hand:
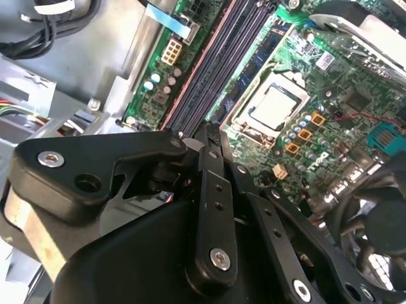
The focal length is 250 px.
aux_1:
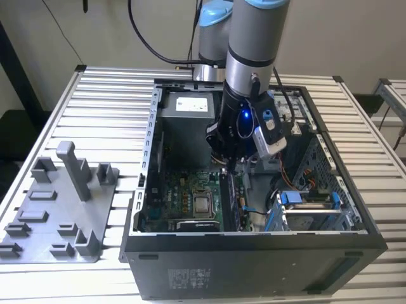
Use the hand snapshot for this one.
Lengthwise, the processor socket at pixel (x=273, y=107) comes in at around 0.075 m.
